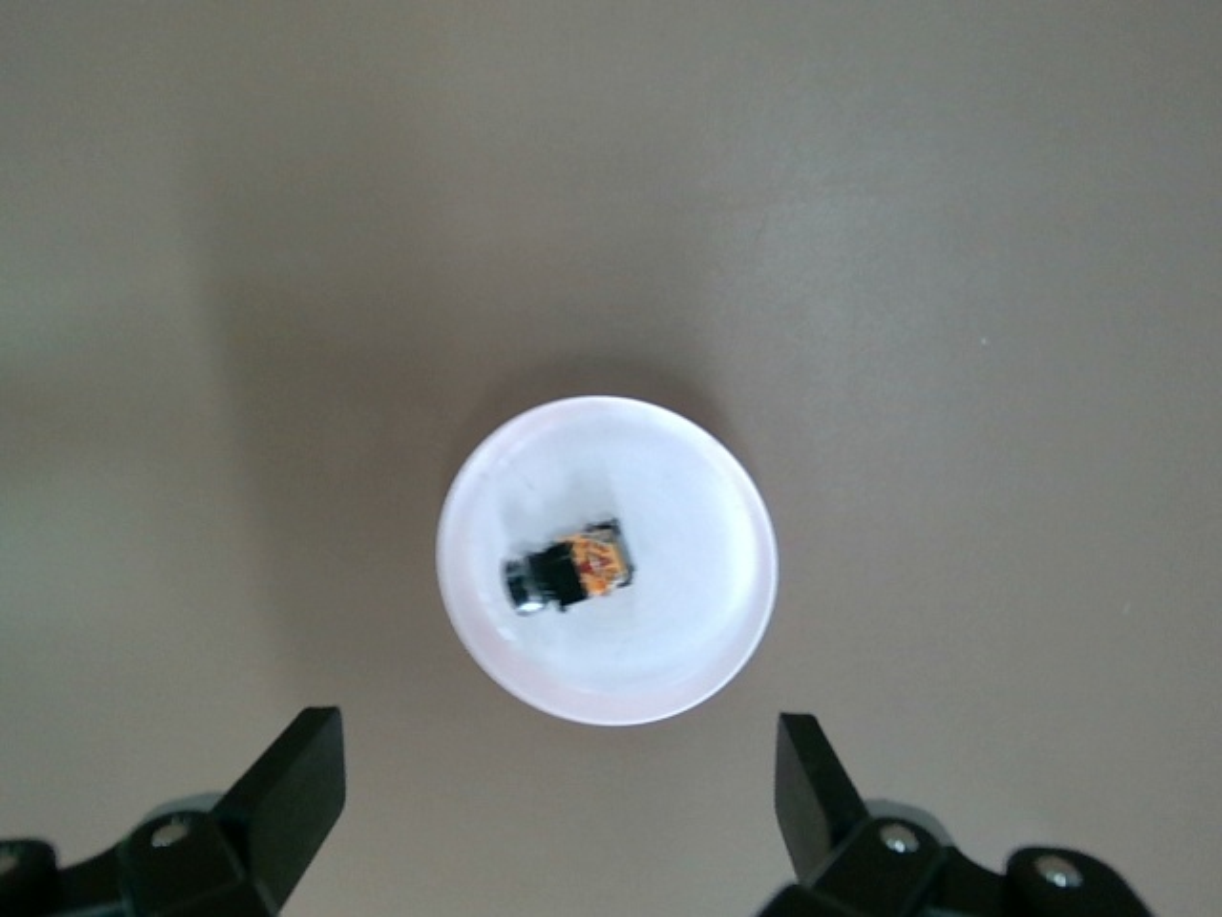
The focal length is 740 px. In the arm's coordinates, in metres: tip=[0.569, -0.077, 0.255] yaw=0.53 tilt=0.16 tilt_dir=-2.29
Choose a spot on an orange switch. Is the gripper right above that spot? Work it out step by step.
Orange switch: pixel (573, 570)
Spot straight below the gripper: (660, 496)
Offset right in the image ~ -0.044 m
Offset up in the image ~ -0.035 m
Image right, in the arm's axes = (cos(yaw), sin(yaw)) = (cos(0.53), sin(0.53)) = (0.863, 0.506)
Image up, in the arm's axes = (-sin(yaw), cos(yaw)) = (-0.506, 0.863)
Move = offset right * image right + offset up * image up = -0.044 * (0.863, 0.506) + (-0.035) * (-0.506, 0.863) = (-0.020, -0.052) m
New position = tip + move = (0.569, -0.077) + (-0.020, -0.052) = (0.549, -0.129) m
Length of the move = sqrt((-0.020)**2 + (-0.052)**2) = 0.056 m
Lined up (within 0.02 m)? 0.056 >= 0.02, so no
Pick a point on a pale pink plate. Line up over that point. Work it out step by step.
Pale pink plate: pixel (632, 478)
Spot straight below the gripper: (660, 496)
Offset right in the image ~ -0.016 m
Offset up in the image ~ 0.009 m
Image right, in the arm's axes = (cos(yaw), sin(yaw)) = (cos(0.53), sin(0.53)) = (0.863, 0.506)
Image up, in the arm's axes = (-sin(yaw), cos(yaw)) = (-0.506, 0.863)
Move = offset right * image right + offset up * image up = -0.016 * (0.863, 0.506) + 0.009 * (-0.506, 0.863) = (-0.018, 0.000) m
New position = tip + move = (0.569, -0.077) + (-0.018, 0.000) = (0.551, -0.077) m
Length of the move = sqrt((-0.018)**2 + 0.000**2) = 0.018 m
Lined up to begin with (within 0.02 m)? 0.018 < 0.02, so yes
